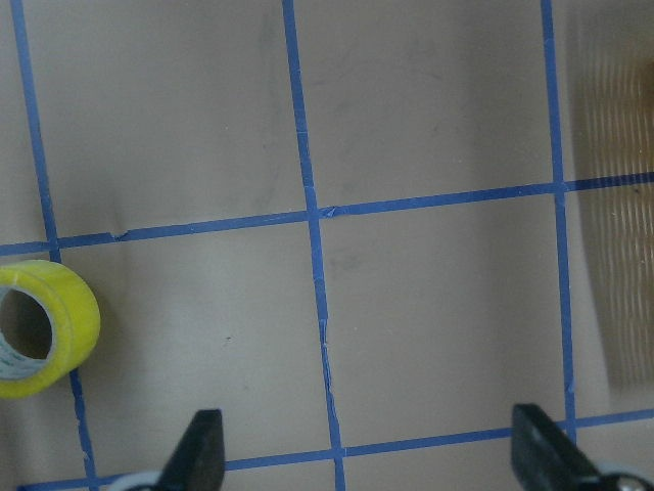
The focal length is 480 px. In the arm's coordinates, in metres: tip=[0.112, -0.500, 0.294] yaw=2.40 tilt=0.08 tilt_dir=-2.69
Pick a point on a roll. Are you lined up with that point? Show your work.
Roll: pixel (48, 306)
Going straight down, the gripper lands at: (333, 294)
Gap right in the picture ~ -0.240 m
Gap up in the picture ~ 0.004 m
Picture right, in the arm's axes = (cos(yaw), sin(yaw)) = (cos(2.40), sin(2.40)) = (-0.737, 0.675)
Picture up, in the arm's axes = (-sin(yaw), cos(yaw)) = (-0.675, -0.737)
Move = gap right * picture right + gap up * picture up = -0.240 * (-0.737, 0.675) + 0.004 * (-0.675, -0.737) = (0.174, -0.165) m
Goal = tip + move = (0.112, -0.500) + (0.174, -0.165) = (0.286, -0.665) m
Distance to move = sqrt(0.174**2 + (-0.165)**2) = 0.240 m
Lined up (within 0.02 m)? 0.240 >= 0.02, so no
